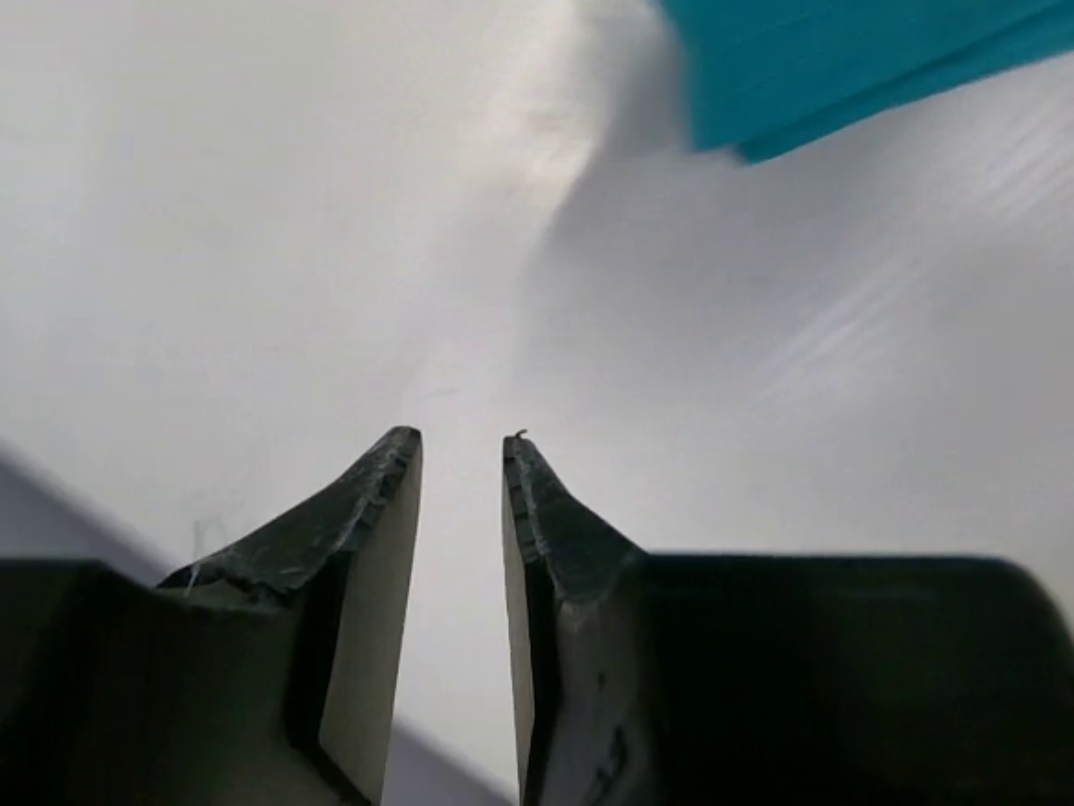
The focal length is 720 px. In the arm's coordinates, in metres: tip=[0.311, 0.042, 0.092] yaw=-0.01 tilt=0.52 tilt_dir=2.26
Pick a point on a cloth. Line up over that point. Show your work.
Cloth: pixel (819, 26)
Going straight down, the gripper lands at: (561, 323)
Offset right in the image ≈ 0.053 m
Offset up in the image ≈ 0.080 m
Image right, in the arm's axes = (cos(yaw), sin(yaw)) = (cos(-0.01), sin(-0.01)) = (1.000, -0.010)
Image up, in the arm's axes = (-sin(yaw), cos(yaw)) = (0.010, 1.000)
Move = offset right × image right + offset up × image up = 0.053 × (1.000, -0.010) + 0.080 × (0.010, 1.000) = (0.054, 0.079) m
Goal = tip + move = (0.311, 0.042) + (0.054, 0.079) = (0.365, 0.121) m
Length of the move = √(0.054² + 0.079²) = 0.096 m
Lined up already (within 0.02 m)? 0.096 ≥ 0.02, so no
